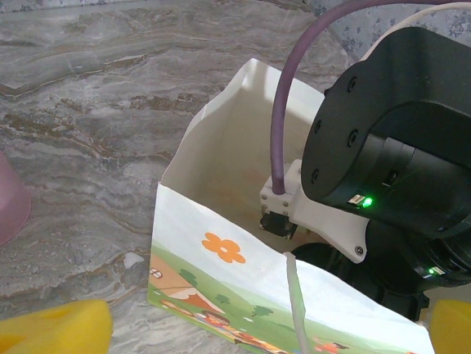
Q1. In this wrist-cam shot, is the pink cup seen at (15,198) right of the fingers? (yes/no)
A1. No.

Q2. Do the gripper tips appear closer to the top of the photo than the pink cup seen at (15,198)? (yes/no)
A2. No.

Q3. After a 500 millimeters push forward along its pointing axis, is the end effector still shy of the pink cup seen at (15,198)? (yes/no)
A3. No.

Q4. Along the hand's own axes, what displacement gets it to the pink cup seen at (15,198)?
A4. Left 261 millimeters; down 70 millimeters; forward 221 millimeters.

